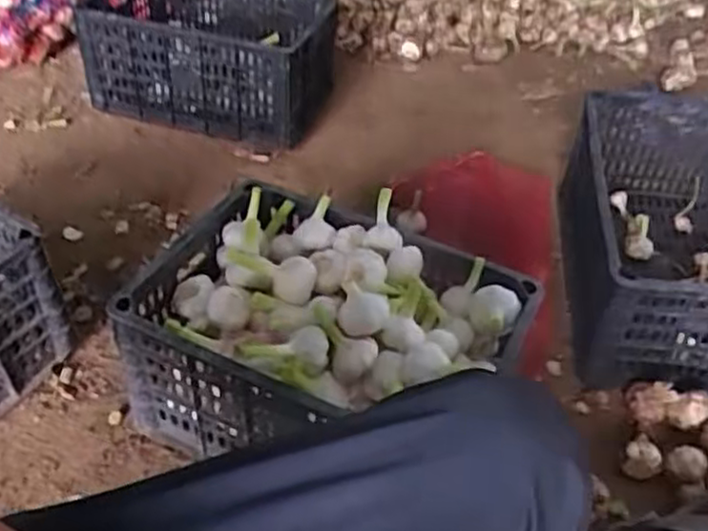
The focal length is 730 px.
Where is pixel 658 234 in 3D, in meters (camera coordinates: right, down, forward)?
(0.521, -0.054, 1.227)

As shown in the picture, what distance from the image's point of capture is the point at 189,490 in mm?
385

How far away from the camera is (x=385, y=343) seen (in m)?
0.814

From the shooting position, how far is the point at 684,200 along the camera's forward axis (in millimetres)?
1320

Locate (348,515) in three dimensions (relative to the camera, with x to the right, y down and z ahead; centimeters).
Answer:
(-0.2, 11.9, 35.2)

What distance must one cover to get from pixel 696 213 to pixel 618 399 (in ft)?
1.393

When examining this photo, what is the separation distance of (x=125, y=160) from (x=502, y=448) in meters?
1.192

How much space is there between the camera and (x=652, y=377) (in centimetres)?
101.9

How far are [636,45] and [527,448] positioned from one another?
1.724 meters

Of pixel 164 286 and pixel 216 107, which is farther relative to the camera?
pixel 216 107

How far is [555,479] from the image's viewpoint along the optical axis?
34.7 centimetres

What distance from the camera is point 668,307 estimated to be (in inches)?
36.34

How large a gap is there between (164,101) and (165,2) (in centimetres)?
28.2

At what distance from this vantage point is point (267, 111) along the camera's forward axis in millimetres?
1413

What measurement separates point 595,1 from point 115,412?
154.3 centimetres

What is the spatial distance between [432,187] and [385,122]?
0.223 meters

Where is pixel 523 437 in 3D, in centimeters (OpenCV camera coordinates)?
(8.0, 8.0, 34.3)

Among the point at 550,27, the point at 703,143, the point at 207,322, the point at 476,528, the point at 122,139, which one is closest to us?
the point at 476,528

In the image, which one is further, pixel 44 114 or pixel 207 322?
pixel 44 114

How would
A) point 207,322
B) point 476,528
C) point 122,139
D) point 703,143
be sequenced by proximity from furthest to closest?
point 122,139 → point 703,143 → point 207,322 → point 476,528

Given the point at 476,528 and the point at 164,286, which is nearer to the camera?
the point at 476,528

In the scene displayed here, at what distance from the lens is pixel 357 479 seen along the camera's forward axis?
35.5 centimetres

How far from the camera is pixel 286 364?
2.556 feet
